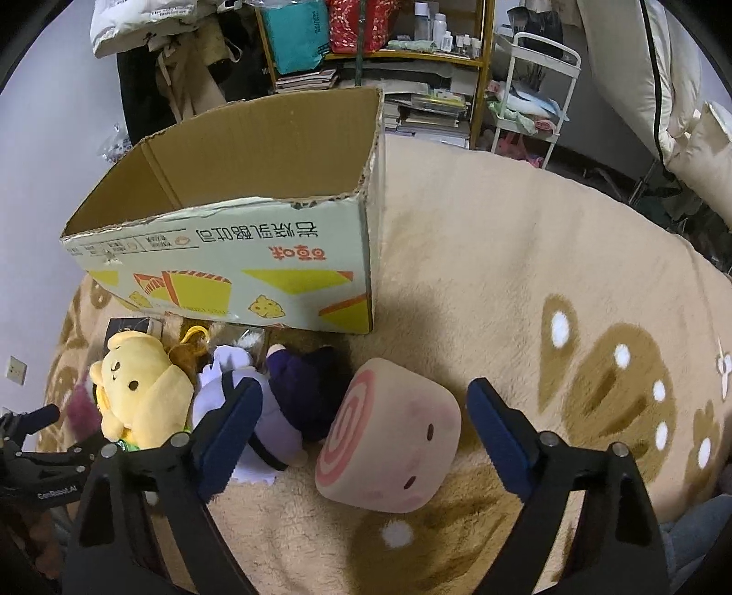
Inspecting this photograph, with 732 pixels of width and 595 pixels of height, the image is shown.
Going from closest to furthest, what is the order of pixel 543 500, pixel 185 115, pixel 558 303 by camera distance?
pixel 543 500
pixel 558 303
pixel 185 115

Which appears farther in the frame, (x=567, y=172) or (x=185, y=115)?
(x=567, y=172)

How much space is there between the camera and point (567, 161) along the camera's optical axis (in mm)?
926

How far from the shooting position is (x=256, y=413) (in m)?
0.104

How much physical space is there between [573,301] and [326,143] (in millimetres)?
250

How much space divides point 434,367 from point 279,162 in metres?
0.215

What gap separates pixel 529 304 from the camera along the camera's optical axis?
197 mm

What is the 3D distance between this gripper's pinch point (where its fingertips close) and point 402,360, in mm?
61

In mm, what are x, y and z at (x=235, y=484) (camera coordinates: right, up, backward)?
(-90, -126, -153)

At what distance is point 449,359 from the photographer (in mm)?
184

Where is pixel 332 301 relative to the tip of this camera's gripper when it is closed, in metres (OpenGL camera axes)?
(-0.019, 0.038, -0.025)

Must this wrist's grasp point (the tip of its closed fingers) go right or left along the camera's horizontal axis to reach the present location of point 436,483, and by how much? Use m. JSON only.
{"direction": "right", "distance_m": 0.034}

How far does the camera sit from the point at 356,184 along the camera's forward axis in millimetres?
243

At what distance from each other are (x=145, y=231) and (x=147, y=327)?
0.123 metres

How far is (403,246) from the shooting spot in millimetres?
229

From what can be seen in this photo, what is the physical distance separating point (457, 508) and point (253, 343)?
183 mm

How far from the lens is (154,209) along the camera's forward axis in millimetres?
230

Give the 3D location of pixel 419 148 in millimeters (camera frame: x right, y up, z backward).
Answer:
(68, 193, -308)

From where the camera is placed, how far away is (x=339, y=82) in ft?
2.377

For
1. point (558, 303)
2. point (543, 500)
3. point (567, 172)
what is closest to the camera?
point (543, 500)

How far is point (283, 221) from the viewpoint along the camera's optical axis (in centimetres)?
10.2

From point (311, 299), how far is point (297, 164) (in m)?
0.145

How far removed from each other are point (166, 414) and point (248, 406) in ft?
0.217

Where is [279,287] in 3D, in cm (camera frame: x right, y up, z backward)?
(-4.5, 0.9, -14.6)

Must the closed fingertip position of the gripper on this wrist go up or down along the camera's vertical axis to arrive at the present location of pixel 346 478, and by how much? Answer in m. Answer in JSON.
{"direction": "down", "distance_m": 0.041}

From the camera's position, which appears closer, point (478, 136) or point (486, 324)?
point (486, 324)

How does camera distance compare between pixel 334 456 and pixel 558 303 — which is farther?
pixel 558 303
